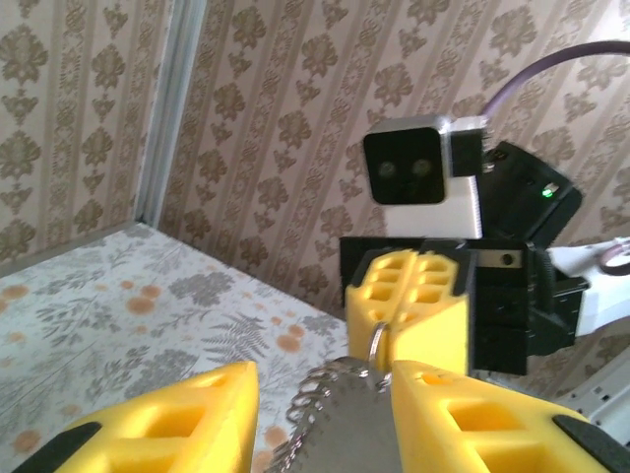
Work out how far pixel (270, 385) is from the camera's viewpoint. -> 53.9 cm
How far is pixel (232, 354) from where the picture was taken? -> 56.6 cm
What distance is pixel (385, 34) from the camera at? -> 63.8 cm
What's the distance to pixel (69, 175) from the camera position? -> 63.2 cm
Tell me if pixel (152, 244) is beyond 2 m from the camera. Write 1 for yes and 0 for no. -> 0
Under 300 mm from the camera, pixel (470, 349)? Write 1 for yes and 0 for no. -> 1
